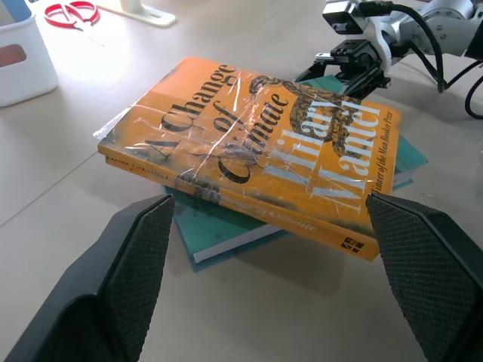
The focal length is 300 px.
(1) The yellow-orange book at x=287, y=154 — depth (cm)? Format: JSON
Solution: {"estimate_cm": 23.3}
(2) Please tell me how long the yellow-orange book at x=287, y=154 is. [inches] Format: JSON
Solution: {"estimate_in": 8.9}
